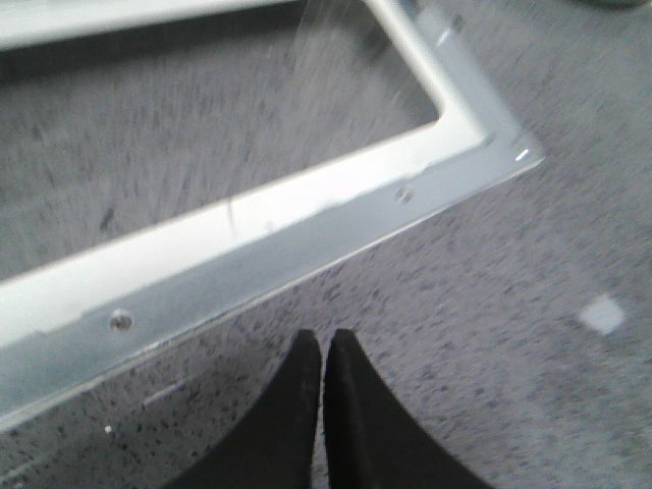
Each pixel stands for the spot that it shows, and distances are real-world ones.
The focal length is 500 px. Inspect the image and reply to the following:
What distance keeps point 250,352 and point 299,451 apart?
0.457ft

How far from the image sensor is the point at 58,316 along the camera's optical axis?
0.160m

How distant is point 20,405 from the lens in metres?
0.146

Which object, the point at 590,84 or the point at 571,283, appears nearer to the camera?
the point at 571,283

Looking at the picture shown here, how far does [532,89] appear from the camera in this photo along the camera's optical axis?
0.352 meters

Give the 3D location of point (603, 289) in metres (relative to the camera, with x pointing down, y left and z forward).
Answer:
(0.036, -0.152, 0.278)

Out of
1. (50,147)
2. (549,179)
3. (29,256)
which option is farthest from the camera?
(549,179)

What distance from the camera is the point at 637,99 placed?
38.5 centimetres

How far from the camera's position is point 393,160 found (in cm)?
23.3

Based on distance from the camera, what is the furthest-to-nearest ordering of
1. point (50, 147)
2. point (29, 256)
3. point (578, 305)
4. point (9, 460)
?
point (578, 305), point (50, 147), point (29, 256), point (9, 460)

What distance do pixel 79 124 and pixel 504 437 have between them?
0.233 meters

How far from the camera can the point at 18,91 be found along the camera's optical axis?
22.8cm

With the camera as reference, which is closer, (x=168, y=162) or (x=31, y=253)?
(x=31, y=253)

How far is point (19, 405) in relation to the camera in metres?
0.145

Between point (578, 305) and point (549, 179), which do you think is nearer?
point (578, 305)

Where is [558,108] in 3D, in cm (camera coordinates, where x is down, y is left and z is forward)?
(-8.0, -16.0, 35.0)

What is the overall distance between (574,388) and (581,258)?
78 millimetres

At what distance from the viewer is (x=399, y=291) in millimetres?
238

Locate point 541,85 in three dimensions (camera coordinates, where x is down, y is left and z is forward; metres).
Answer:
(-0.098, -0.152, 0.357)

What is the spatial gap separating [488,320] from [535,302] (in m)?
0.033

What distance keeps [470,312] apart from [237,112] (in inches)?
6.09

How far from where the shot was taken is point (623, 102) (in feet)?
1.238

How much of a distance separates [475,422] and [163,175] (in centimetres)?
17.6
